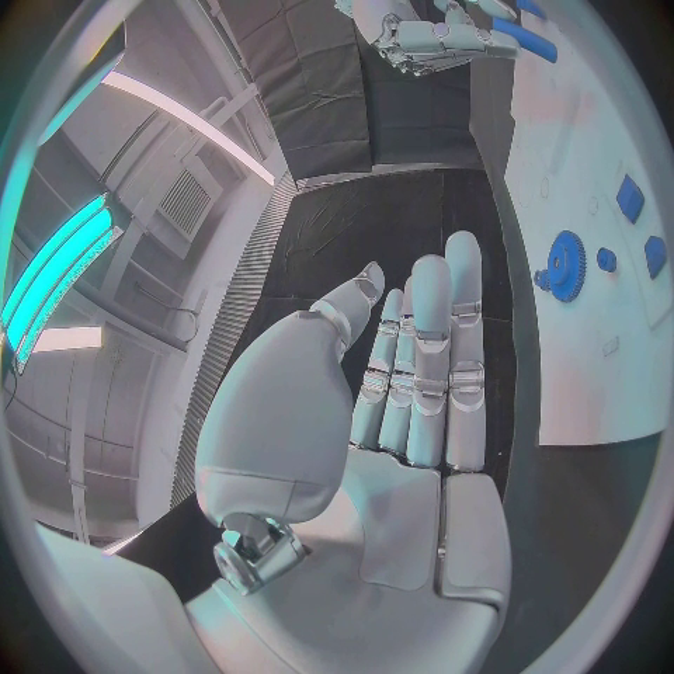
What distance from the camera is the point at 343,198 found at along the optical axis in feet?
3.715

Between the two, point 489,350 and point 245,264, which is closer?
point 489,350

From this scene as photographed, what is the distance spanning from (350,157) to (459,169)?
2.298 feet

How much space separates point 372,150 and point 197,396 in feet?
6.028

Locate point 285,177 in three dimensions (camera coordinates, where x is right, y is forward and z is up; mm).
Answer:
(-549, 1633, 1303)

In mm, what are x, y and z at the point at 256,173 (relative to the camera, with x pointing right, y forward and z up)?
(-867, 1594, 1370)

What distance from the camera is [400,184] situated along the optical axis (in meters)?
0.971

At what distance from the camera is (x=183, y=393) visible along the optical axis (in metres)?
1.231

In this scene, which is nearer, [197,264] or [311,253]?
[311,253]

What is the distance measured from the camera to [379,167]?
110.2 cm

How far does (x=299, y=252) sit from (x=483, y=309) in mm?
1018

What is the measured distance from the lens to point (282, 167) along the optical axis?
1767mm

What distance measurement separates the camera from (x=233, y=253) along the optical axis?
1487 millimetres

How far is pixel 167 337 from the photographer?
1286 millimetres

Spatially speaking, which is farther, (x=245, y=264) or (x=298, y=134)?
(x=245, y=264)

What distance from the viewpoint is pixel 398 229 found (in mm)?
885

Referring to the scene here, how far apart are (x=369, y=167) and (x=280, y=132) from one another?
2.198 ft

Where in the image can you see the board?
[590,268]
